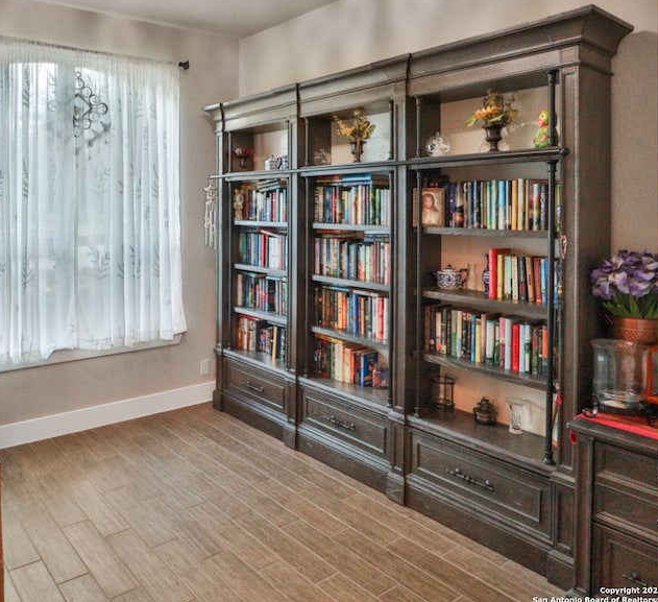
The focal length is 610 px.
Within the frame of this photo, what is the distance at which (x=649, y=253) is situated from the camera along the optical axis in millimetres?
2282

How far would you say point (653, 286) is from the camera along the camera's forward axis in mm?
2235

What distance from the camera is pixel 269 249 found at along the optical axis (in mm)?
4192

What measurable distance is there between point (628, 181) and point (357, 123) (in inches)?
59.7

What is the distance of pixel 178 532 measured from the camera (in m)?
2.81

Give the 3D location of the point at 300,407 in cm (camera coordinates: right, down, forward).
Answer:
(-17, 66, 377)

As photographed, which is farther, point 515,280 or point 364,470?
point 364,470

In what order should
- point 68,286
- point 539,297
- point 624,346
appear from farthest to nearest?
point 68,286, point 539,297, point 624,346

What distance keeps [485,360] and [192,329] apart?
2522mm

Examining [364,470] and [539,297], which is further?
[364,470]

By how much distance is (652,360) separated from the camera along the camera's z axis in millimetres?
2261

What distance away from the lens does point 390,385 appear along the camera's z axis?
316 cm

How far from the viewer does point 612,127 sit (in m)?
2.49

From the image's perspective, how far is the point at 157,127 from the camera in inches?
167

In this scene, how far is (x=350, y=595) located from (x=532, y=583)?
73 cm

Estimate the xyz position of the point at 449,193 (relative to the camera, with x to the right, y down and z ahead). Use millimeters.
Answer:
(592, -526, 2968)

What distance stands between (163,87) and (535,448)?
3385mm

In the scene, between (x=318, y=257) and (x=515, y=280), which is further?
(x=318, y=257)

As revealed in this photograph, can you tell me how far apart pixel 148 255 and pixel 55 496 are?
175 centimetres

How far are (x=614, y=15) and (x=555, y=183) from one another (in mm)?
748

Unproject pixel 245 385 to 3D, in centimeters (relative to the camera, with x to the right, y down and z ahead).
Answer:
(-59, 60, 429)

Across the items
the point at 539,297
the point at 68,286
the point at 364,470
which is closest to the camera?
the point at 539,297

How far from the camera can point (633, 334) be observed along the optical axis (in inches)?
91.9
